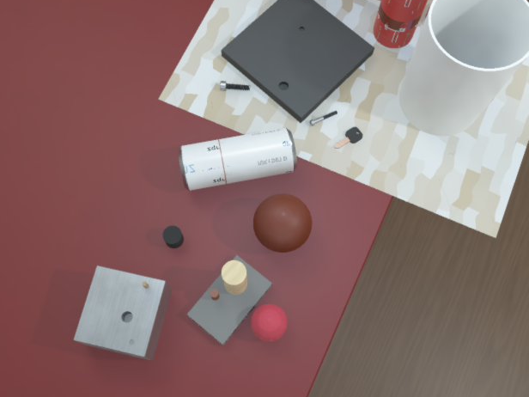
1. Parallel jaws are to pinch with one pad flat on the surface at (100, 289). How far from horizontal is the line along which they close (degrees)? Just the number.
90
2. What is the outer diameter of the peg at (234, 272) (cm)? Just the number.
3
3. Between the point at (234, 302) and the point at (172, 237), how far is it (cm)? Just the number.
10
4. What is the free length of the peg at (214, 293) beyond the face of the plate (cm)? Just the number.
2
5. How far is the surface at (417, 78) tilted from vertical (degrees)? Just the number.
2
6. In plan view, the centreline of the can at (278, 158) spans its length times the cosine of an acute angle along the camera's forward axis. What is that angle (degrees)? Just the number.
77
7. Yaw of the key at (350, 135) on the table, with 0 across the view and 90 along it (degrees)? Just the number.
35
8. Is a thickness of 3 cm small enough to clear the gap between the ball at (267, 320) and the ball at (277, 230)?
Yes
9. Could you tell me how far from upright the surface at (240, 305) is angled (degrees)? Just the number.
90
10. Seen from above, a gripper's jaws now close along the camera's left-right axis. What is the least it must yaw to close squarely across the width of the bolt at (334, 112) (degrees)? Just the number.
63
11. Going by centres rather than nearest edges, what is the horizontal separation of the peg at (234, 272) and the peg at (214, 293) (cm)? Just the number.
3
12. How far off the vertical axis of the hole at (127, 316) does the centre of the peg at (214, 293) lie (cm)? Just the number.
9
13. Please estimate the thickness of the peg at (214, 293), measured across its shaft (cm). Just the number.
1
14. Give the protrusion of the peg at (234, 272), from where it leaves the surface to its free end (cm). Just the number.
6
